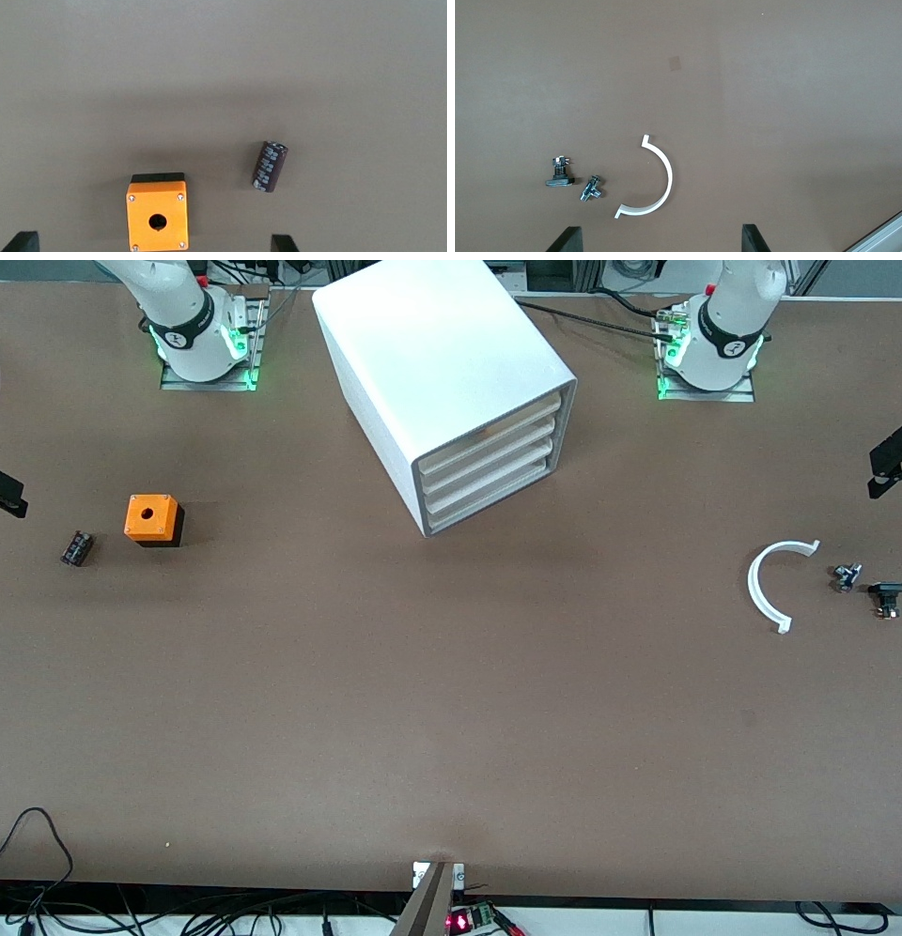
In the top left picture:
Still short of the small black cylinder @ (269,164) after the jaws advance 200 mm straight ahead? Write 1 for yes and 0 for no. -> 1
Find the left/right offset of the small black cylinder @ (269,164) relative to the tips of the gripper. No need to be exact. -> right by 5 in
